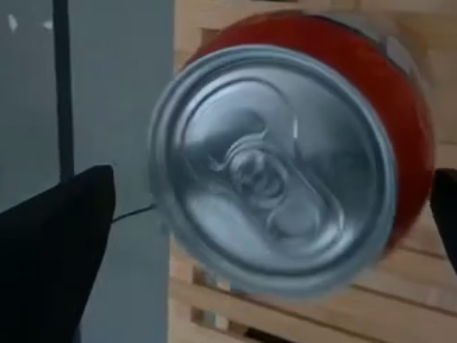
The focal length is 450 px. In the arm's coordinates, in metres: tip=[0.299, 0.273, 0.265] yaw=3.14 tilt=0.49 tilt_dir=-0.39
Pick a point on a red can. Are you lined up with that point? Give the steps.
Red can: pixel (283, 172)
Spot straight below the gripper: (286, 192)
Error right in the picture ≈ 0.006 m
Error up in the picture ≈ 0.010 m
Picture right, in the arm's axes = (cos(yaw), sin(yaw)) = (cos(3.14), sin(3.14)) = (-1.000, 0.002)
Picture up, in the arm's axes = (-sin(yaw), cos(yaw)) = (-0.002, -1.000)
Move = error right × picture right + error up × picture up = 0.006 × (-1.000, 0.002) + 0.010 × (-0.002, -1.000) = (-0.006, -0.010) m
Goal = tip + move = (0.299, 0.273) + (-0.006, -0.010) = (0.293, 0.263) m
Length of the move = √((-0.006)² + (-0.010)²) = 0.012 m
Lined up (within 0.02 m)? 0.012 < 0.02, so yes
